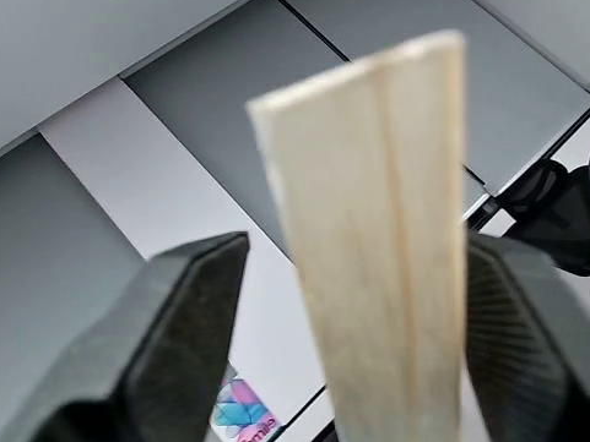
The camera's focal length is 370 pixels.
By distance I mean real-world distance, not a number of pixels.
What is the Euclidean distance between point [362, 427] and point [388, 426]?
about 0.6cm
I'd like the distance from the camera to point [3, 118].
about 173.3cm
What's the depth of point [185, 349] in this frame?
about 6.9cm
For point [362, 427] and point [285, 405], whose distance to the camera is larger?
point [285, 405]
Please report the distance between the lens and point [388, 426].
about 8.4cm
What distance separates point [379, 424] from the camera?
about 8.3cm
